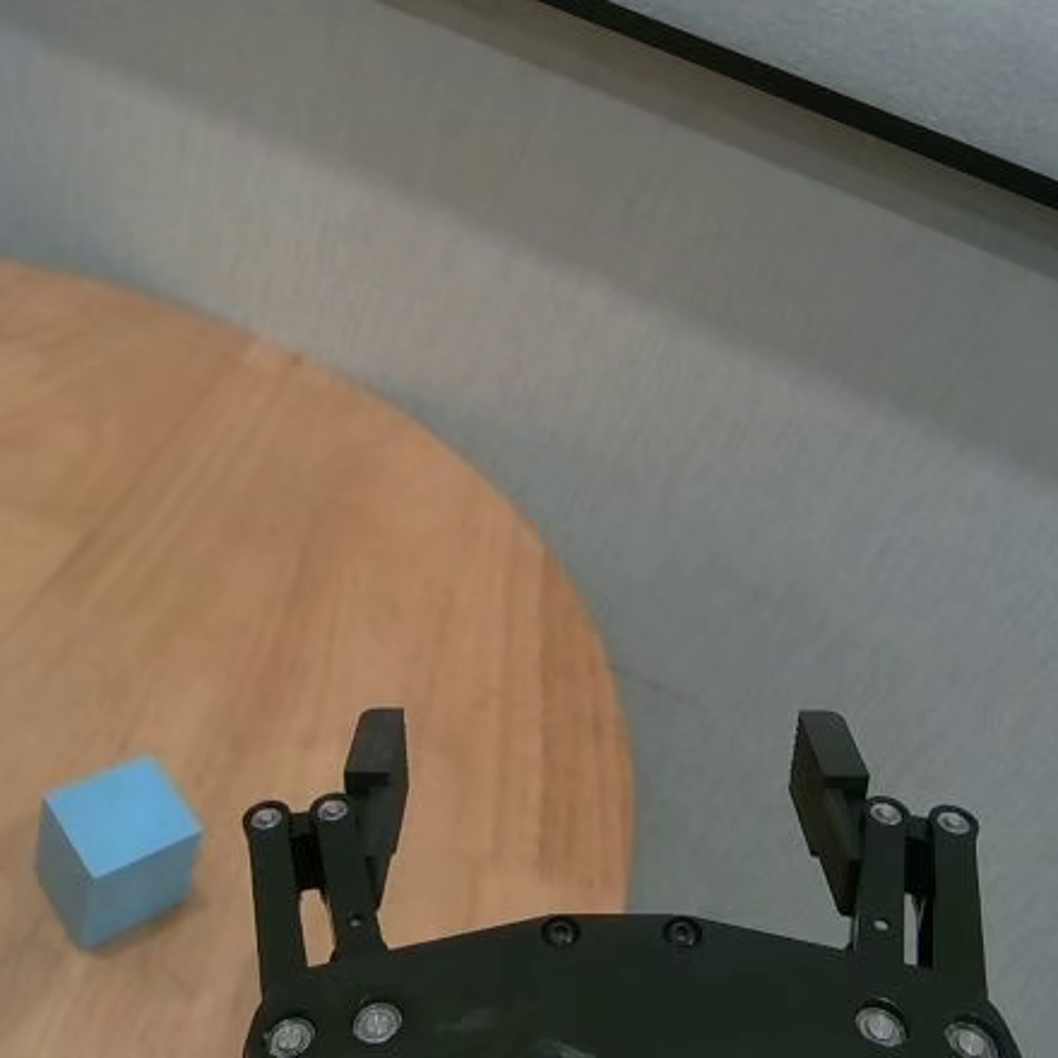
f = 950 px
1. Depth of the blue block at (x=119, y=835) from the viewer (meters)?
0.243 m or so.
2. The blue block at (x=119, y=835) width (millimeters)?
Looks like 43 mm.
